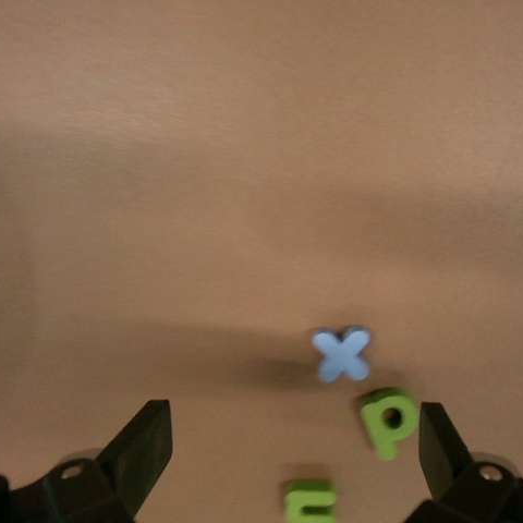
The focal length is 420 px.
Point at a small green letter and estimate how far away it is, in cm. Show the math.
Location: (309, 500)
Edge pixels: (286, 501), (335, 501)
Apparent span = 335 - 286 = 49 px
Real span: about 2.4 cm
Depth = focal length * real span / apparent span = 420 * 2.4 / 49 = 20.6 cm
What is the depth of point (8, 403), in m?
0.201
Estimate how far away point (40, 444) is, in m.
0.207
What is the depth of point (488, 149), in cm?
17.7
